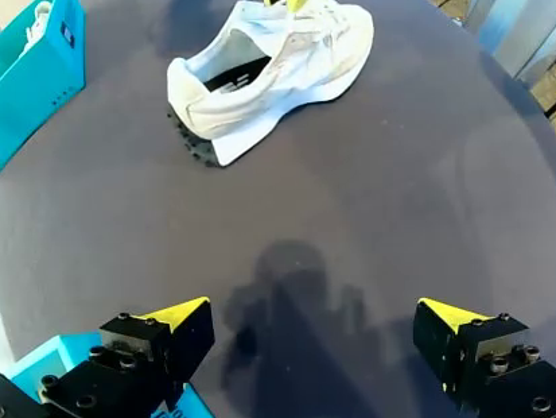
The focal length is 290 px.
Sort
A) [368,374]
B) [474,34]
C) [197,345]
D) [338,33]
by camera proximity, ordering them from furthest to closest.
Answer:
[474,34] → [338,33] → [368,374] → [197,345]

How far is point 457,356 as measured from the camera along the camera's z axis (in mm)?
67

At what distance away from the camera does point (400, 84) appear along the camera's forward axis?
13.03 inches

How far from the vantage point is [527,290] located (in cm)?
24.0

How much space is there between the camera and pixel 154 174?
0.320 meters

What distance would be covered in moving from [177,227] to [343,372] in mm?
230

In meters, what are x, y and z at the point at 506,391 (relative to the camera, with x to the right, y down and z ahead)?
(0.051, 0.044, 0.039)

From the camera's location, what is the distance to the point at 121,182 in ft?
1.056

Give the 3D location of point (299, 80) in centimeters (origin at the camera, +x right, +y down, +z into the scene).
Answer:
(2.0, -13.7, 28.1)

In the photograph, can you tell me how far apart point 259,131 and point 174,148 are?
0.359 feet

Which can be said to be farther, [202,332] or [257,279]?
[257,279]

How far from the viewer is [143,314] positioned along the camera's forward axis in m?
0.275

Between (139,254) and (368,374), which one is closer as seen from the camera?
(368,374)

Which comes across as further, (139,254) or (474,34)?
(474,34)

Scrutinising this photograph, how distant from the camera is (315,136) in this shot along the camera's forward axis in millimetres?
317

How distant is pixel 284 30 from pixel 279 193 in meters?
0.168

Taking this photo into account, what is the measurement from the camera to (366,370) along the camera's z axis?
9.54 inches

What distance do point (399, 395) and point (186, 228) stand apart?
11.31 inches

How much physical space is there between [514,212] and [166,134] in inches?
18.04

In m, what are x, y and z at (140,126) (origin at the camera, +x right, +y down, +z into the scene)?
(-0.189, -0.108, 0.343)

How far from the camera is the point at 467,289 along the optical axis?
25.3 centimetres

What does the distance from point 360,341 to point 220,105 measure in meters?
0.266

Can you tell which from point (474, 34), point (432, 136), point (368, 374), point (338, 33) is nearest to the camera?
point (368, 374)
